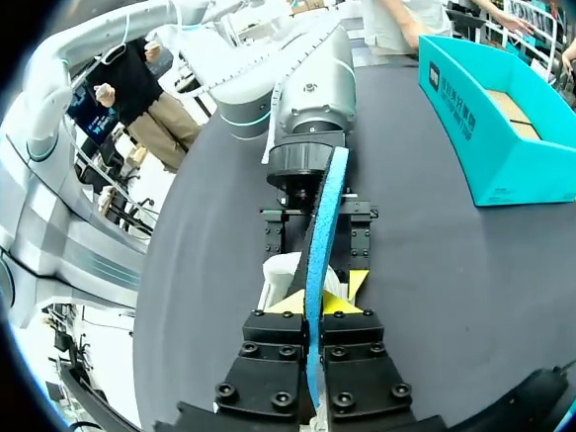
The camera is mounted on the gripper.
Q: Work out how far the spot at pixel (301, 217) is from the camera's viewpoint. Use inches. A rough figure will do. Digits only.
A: 12
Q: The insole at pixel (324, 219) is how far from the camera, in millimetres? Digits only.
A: 87
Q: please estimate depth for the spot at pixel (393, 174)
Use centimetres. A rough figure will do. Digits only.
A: 28
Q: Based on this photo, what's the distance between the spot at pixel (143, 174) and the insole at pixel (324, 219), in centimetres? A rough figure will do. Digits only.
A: 353
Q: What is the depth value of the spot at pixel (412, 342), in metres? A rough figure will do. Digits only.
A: 0.17
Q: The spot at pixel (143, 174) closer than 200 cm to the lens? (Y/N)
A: N
